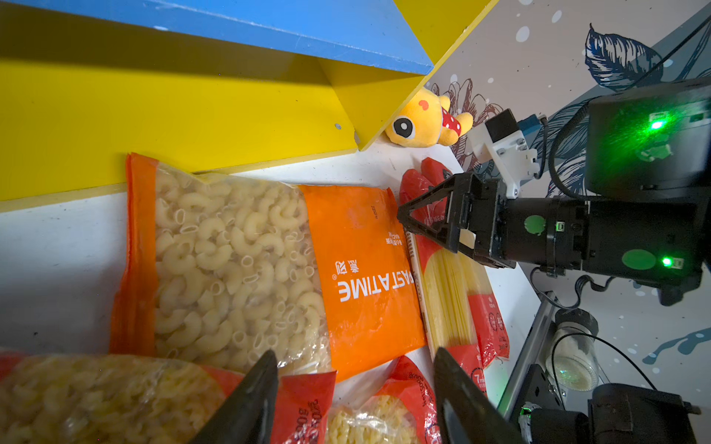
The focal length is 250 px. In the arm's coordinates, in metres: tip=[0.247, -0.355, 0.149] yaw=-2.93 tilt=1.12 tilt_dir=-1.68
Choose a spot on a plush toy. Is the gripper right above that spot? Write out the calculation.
Plush toy: pixel (423, 127)
Going straight down, the gripper lands at: (256, 373)
Offset right in the image ≈ 0.171 m
Offset up in the image ≈ 0.299 m
Image right, in the arm's axes = (cos(yaw), sin(yaw)) = (cos(-2.93), sin(-2.93)) = (-0.978, -0.210)
Image up, in the arm's axes = (-sin(yaw), cos(yaw)) = (0.210, -0.978)
Move = offset right × image right + offset up × image up = 0.171 × (-0.978, -0.210) + 0.299 × (0.210, -0.978) = (-0.104, -0.328) m
Target = tip + move = (0.247, -0.355) + (-0.104, -0.328) = (0.143, -0.683) m
Distance to move = √((-0.104)² + (-0.328)²) = 0.344 m
Lined up (within 0.02 m)? 0.344 ≥ 0.02, so no
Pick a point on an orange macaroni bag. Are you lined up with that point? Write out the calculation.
Orange macaroni bag: pixel (240, 247)
Going straight down, the gripper lands at: (256, 373)
Offset right in the image ≈ -0.035 m
Offset up in the image ≈ 0.073 m
Image right, in the arm's axes = (cos(yaw), sin(yaw)) = (cos(-2.93), sin(-2.93)) = (-0.978, -0.210)
Image up, in the arm's axes = (-sin(yaw), cos(yaw)) = (0.210, -0.978)
Move = offset right × image right + offset up × image up = -0.035 × (-0.978, -0.210) + 0.073 × (0.210, -0.978) = (0.050, -0.064) m
Target = tip + move = (0.247, -0.355) + (0.050, -0.064) = (0.297, -0.419) m
Distance to move = √(0.050² + (-0.064)²) = 0.081 m
Lined up (within 0.02 m)? 0.081 ≥ 0.02, so no
